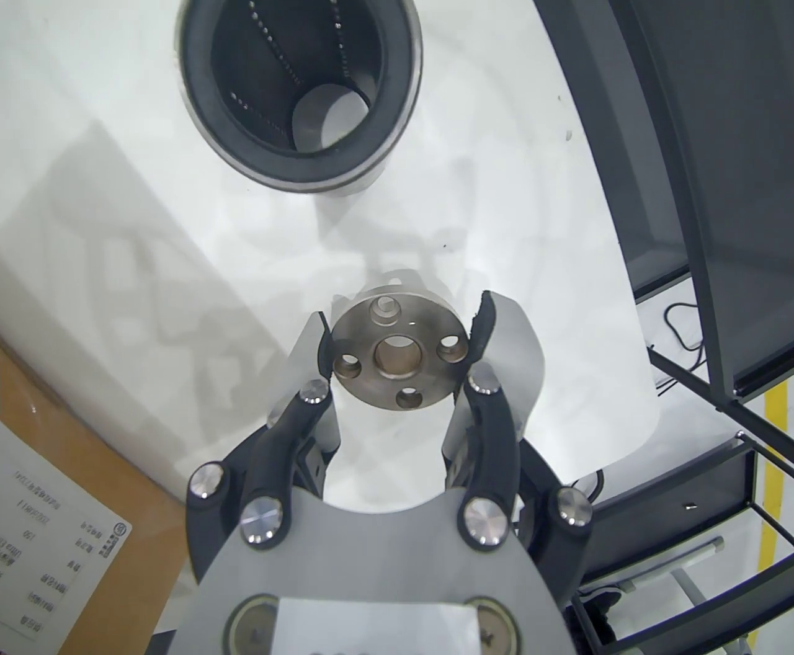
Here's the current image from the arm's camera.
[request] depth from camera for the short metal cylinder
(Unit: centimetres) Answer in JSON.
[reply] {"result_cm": 11.1}
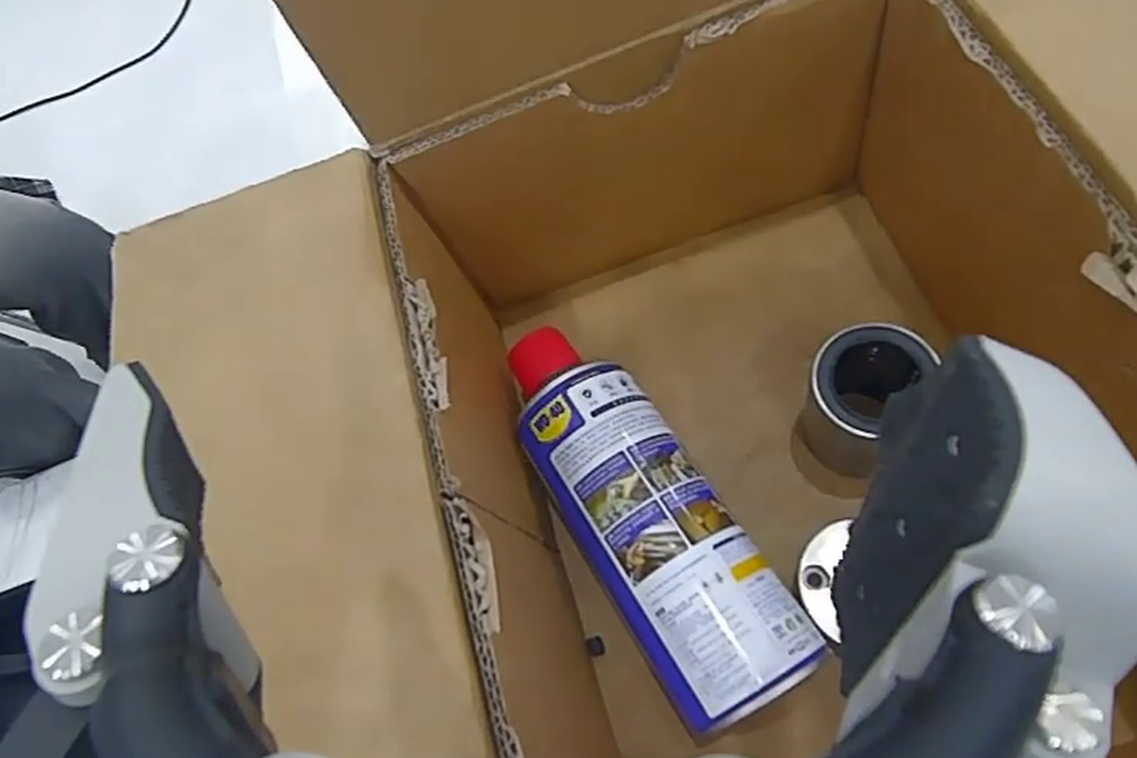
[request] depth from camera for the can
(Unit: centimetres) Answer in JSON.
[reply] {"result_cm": 30.3}
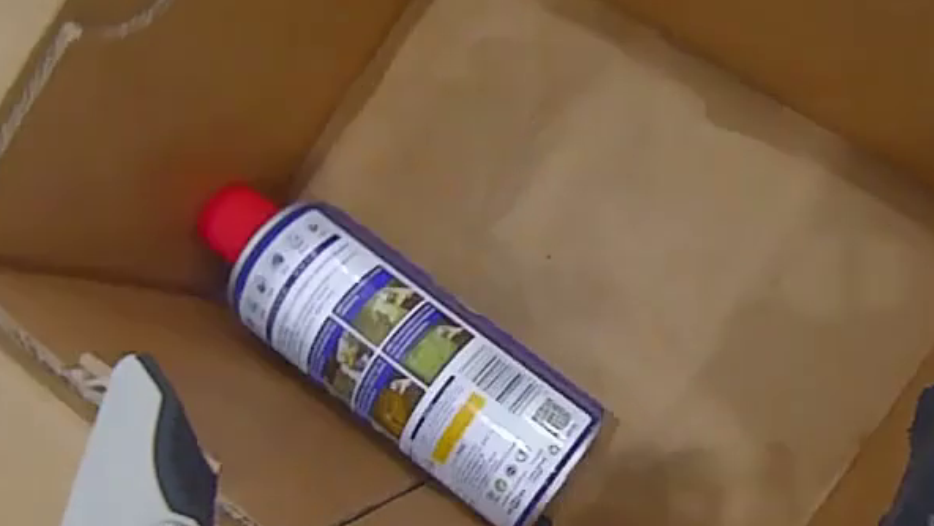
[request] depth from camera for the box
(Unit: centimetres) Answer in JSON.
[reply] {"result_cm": 25.3}
